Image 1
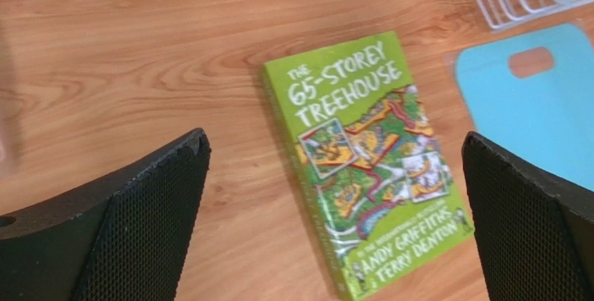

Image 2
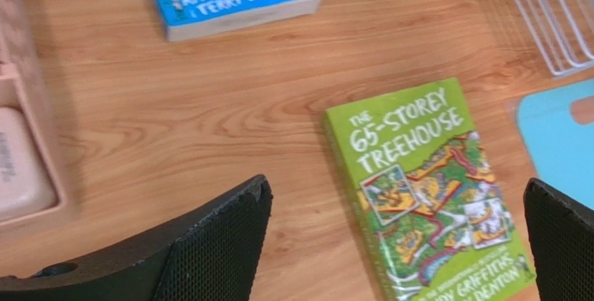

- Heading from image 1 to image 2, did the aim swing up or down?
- up
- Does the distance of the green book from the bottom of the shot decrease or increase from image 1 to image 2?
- decrease
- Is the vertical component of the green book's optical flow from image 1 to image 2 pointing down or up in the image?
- down
